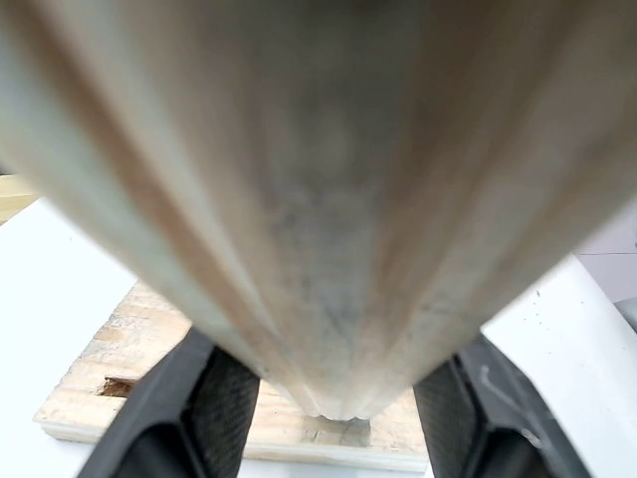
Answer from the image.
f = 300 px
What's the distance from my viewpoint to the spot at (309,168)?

Around 0.038 m.

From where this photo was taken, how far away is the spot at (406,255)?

Approximately 0.045 m.

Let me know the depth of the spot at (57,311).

Looks like 0.261 m.

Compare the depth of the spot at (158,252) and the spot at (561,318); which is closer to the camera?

The spot at (158,252) sits closer.

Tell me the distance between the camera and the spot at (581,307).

Maybe 0.258 m.

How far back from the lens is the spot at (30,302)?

The spot at (30,302) sits about 0.268 m away.

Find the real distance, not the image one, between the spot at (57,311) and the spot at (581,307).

Looks like 0.452 m.

